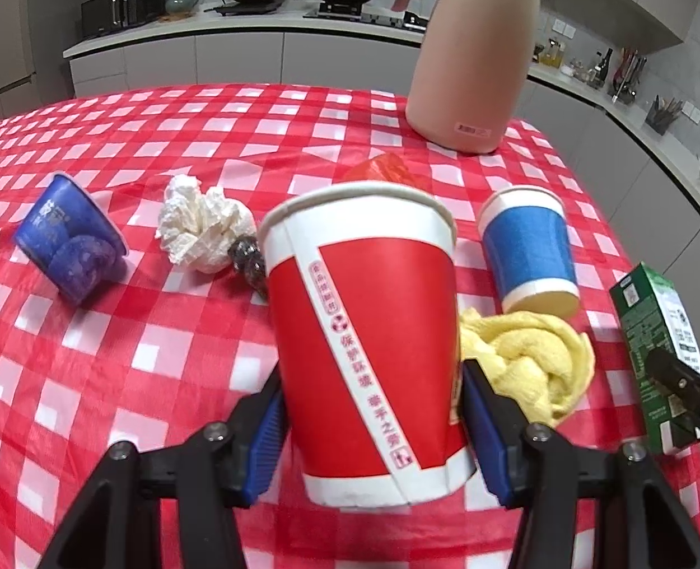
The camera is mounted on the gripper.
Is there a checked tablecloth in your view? Yes, there is.
How far into the scene is the crumpled yellow cloth @ column 532, row 360, counting from the camera? I need it in cm. Leave out the unit. 14.9
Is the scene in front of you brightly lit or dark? Brightly lit
Straight-line distance, the blue paper cup @ column 532, row 251 to the spot @ column 249, row 256? I need it in cm. Leave out the unit. 16.8
From this vantage point, how far off is the blue paper cup @ column 532, row 251? I need it in cm. Leave out the unit. 18.9
Now determine: the crumpled white tissue @ column 194, row 227 or the pink jug @ column 469, row 49, which is farther from the camera? pink jug
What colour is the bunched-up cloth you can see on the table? Yellow
